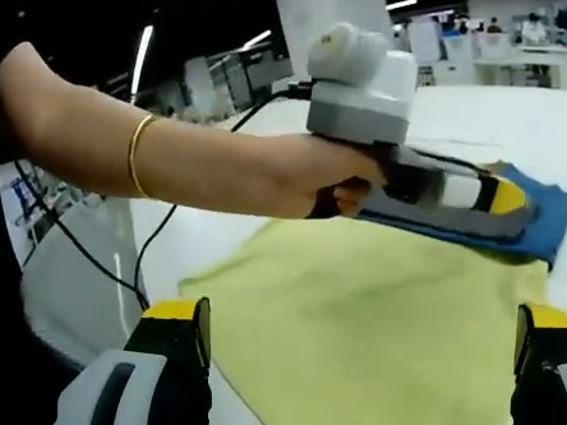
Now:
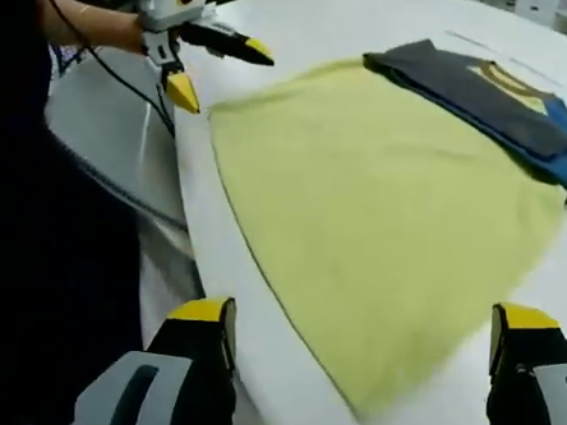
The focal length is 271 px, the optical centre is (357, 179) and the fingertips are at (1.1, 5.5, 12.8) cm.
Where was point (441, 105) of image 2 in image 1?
[398, 226]
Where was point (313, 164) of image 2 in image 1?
[296, 329]
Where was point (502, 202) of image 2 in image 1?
[483, 306]
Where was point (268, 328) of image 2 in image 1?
out of view
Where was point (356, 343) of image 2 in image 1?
out of view
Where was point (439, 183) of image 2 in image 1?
[420, 312]
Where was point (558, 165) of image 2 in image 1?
[529, 239]
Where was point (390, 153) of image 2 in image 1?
[364, 298]
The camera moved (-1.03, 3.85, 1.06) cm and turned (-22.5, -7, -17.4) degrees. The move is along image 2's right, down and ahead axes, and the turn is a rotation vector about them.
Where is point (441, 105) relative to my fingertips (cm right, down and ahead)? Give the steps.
Match in image 1: (398, 226)
Lens distortion: too large to triangulate
Depth by eye ≈ 29.4 cm
Right of the camera ≈ 9.7 cm
Down from the camera ≈ -8.5 cm
From the fingertips = (right, down, depth) - fingertips = (9.7, -8.5, 29.4) - (1.1, 5.5, 12.8) = (8.6, -14.0, 16.6) cm
Would the fingertips close on that exact spot? no
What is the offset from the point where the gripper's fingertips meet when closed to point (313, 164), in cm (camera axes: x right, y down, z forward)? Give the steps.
Match in image 1: (296, 329)
Lens distortion: too large to triangulate
Depth by eye ≈ 24.1 cm
Right of the camera = (x - centre x) · depth / focal length = (313 - 357) · 24.1 / 271 = -3.9 cm
Down from the camera = (y - centre y) · depth / focal length = (164 - 179) · 24.1 / 271 = -1.3 cm
From the fingertips = (right, down, depth) - fingertips = (-3.9, -1.3, 24.1) - (1.1, 5.5, 12.8) = (-5.0, -6.8, 11.3) cm
Would the fingertips close on that exact spot? no
